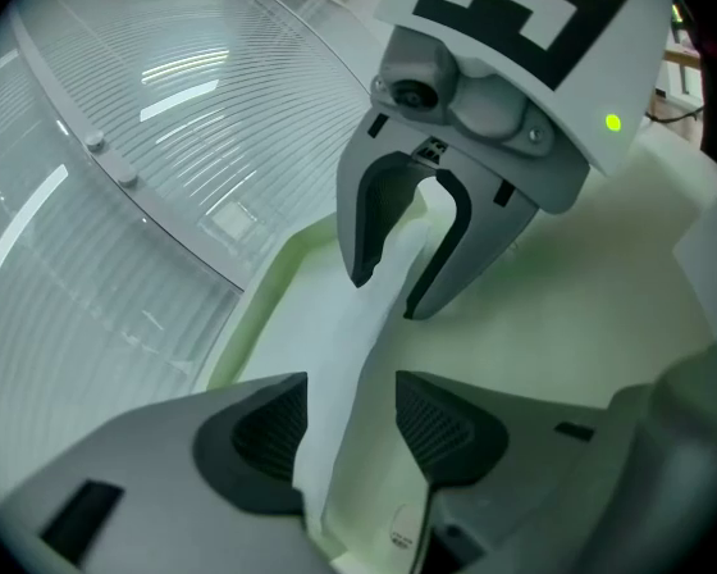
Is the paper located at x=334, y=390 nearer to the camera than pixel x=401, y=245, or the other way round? The paper located at x=334, y=390
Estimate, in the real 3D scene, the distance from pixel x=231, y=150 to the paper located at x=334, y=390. 0.387 m
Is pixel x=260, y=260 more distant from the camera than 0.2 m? Yes
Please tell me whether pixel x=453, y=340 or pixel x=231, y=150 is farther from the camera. Pixel x=231, y=150
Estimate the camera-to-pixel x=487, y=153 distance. 0.072 m
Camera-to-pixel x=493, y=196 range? 0.082 m
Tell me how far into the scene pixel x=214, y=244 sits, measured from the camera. 0.210 m
